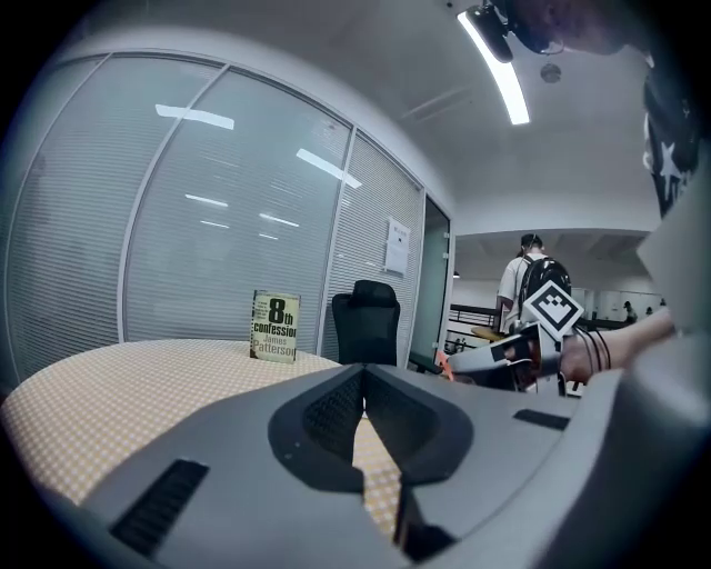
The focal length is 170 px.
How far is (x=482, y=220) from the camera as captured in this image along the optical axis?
204.1 cm

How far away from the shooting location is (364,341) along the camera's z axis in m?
1.039

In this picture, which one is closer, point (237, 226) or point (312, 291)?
point (237, 226)

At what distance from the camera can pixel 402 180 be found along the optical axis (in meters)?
1.526

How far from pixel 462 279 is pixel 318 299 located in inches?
154.91

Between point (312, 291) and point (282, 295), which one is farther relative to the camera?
point (312, 291)

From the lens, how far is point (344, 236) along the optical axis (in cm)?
111.6

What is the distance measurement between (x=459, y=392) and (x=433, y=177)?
258.3cm

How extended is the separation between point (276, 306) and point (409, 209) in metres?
1.581

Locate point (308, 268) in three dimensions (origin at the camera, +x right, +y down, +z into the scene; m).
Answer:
(-0.284, -0.095, 0.963)

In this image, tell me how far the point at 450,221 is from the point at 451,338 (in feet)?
7.222

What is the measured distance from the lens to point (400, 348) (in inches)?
63.65

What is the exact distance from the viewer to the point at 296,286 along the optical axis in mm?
921

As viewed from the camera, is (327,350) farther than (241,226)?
Yes

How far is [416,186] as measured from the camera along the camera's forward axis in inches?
66.54

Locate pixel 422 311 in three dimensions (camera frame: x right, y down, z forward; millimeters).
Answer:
(983, 405, 2395)

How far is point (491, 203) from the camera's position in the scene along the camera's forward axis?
1941 millimetres

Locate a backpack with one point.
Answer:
(531, 280)
